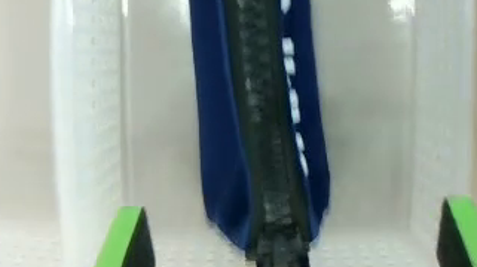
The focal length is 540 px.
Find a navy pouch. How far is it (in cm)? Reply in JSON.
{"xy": [265, 171], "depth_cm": 24.4}
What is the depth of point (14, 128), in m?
0.331
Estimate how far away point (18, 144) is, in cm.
33.2
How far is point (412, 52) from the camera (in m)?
0.336
